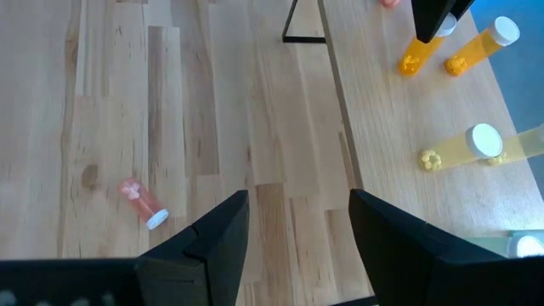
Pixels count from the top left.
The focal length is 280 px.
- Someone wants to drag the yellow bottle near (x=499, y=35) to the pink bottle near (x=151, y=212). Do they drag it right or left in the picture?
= left
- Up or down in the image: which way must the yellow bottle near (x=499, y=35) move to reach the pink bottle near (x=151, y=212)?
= down
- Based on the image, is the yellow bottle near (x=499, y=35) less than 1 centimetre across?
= no
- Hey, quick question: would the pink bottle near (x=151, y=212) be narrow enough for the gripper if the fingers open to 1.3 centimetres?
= no
